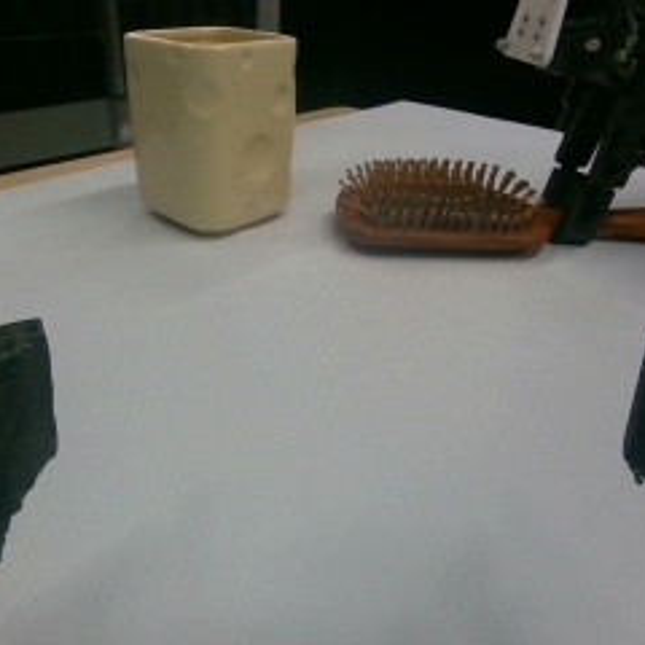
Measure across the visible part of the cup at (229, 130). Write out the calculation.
True size ≈ 9.9 cm
Edges: (133, 130), (294, 130)
Size in pixels = 294 − 133 = 161 px
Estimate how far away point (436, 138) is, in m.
0.587
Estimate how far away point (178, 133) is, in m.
0.333
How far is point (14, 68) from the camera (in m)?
1.684
